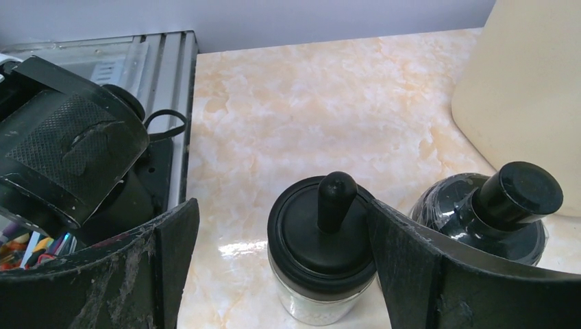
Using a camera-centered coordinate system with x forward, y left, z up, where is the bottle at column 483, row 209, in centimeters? [13.3, -8.7, -1.9]
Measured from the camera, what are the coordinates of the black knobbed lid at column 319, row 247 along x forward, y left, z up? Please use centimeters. [13.9, -1.4, -3.8]
